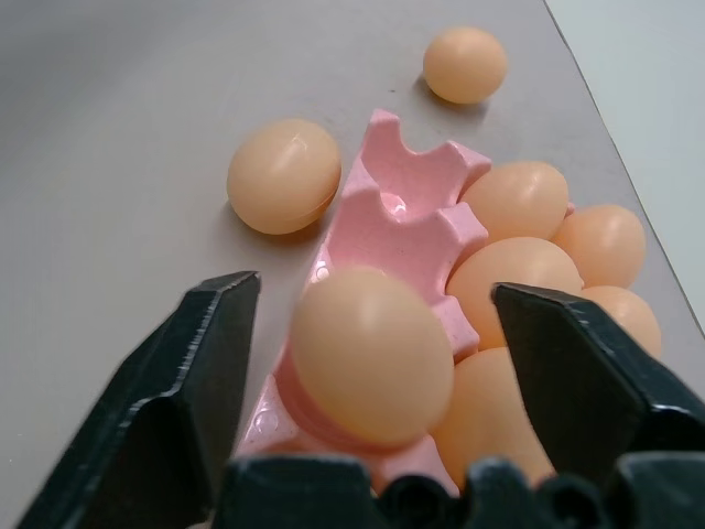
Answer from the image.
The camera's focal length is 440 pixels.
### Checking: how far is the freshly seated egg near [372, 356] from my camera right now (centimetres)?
about 10.8 cm

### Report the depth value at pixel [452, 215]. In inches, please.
about 6.4 in

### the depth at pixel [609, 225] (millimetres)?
about 182 mm

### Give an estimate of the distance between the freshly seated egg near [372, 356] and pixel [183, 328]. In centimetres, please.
about 5.3 cm

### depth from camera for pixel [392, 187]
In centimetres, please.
about 19.4 cm

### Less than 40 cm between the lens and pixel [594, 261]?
yes

